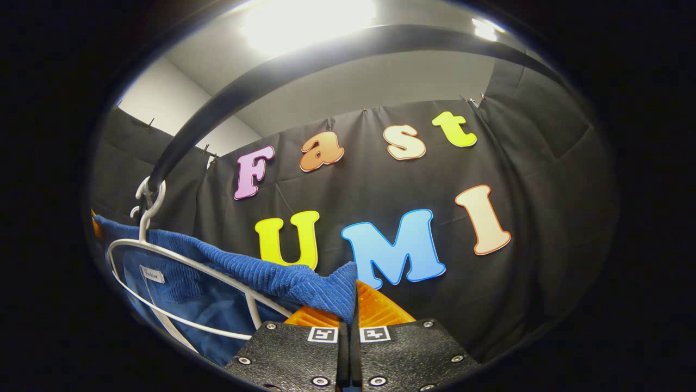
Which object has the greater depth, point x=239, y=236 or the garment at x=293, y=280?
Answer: Looking at point x=239, y=236 and the garment at x=293, y=280, the one further back is point x=239, y=236.
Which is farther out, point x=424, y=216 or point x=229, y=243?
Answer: Checking point x=424, y=216 against point x=229, y=243, the farther from the camera turns out to be point x=229, y=243.
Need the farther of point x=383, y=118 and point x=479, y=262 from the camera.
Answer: Of point x=383, y=118 and point x=479, y=262, the one farther from the camera is point x=383, y=118.
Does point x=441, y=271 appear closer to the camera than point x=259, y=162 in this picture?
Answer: Yes.
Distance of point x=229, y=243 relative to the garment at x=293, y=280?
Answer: The garment at x=293, y=280 and point x=229, y=243 sit about 33.6 inches from each other.
